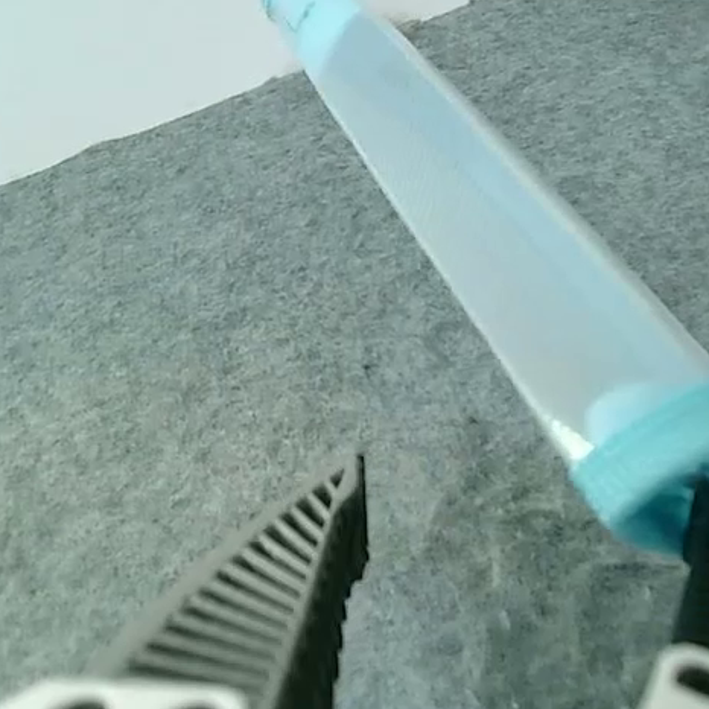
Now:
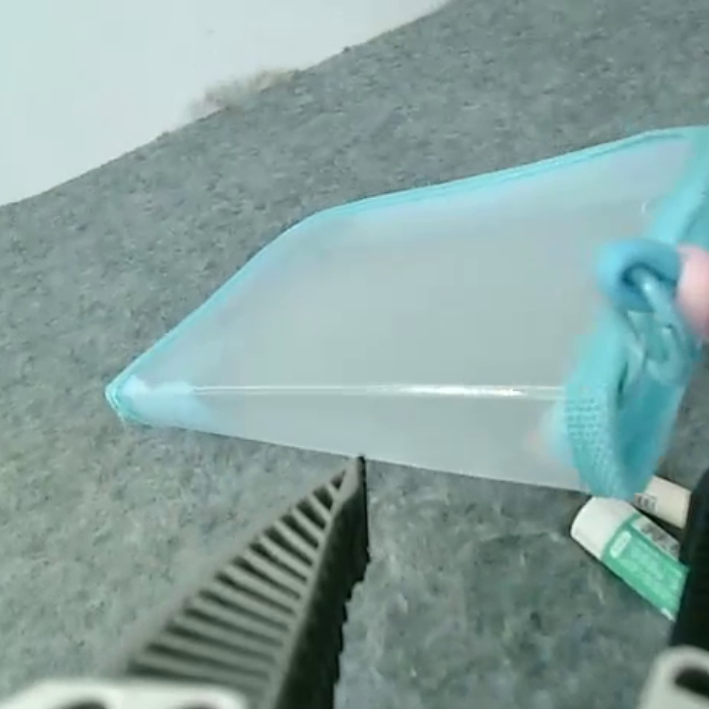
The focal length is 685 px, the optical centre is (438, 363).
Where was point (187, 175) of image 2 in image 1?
[293, 125]
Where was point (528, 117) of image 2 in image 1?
[675, 88]
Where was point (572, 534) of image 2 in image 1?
out of view
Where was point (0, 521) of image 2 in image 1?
[79, 470]
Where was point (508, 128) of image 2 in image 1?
[651, 99]
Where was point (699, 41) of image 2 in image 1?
out of view
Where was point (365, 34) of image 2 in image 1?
out of view
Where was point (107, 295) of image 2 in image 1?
[202, 245]
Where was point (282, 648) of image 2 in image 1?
on the gripper
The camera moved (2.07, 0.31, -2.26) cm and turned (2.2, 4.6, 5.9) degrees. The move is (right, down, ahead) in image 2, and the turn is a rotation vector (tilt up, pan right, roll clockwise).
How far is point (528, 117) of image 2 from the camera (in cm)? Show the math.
Match in image 1: (675, 88)
Lens distortion: small
With the camera's turn undone = (675, 88) rotated by (-2.2, -4.6, -5.9) degrees = (585, 105)
Parallax in x = 585 − 528 = 57 px
Pixels from centre = 585 − 438 = 147 px
Depth = (focal length × move right − pixels from centre × move ahead) ÷ parallax = (685 × 2.07 − 147 × (-2.26)) ÷ 57 = (1417.95 − (-332.22)) ÷ 57 = 1750.17 ÷ 57 = 30.7 cm
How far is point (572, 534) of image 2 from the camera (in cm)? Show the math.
Match in image 1: out of view, so can't triangulate
Estimated depth ≈ 20.5 cm
